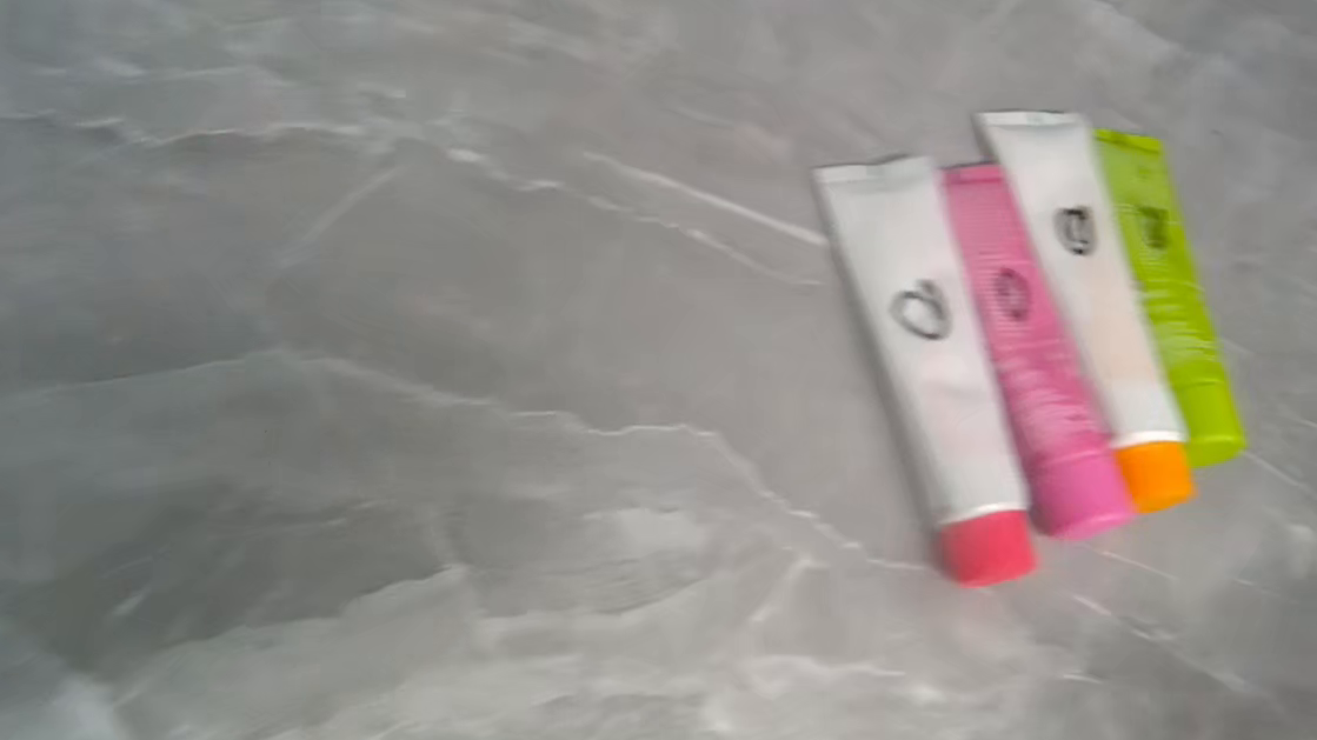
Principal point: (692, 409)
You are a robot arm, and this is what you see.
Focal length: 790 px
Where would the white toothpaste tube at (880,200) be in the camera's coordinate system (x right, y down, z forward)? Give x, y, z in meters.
(0.086, -0.082, 0.315)
